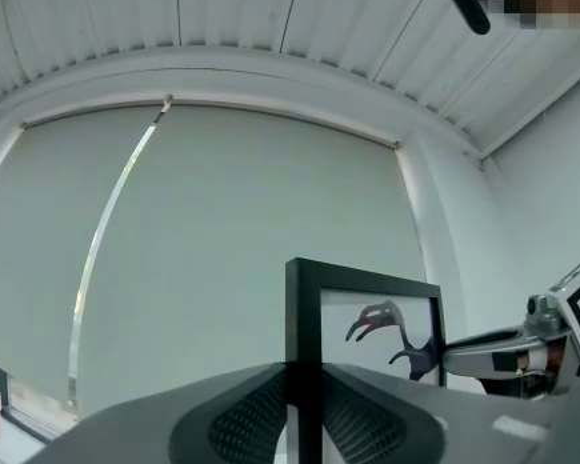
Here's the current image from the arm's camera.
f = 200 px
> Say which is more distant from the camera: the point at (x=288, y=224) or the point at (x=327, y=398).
The point at (x=288, y=224)
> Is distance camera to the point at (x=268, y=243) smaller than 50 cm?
No
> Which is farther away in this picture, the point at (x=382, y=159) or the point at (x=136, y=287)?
The point at (x=382, y=159)
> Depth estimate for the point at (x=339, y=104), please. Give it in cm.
Approximately 131.4 cm
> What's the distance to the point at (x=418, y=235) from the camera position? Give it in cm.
Approximately 113.8 cm
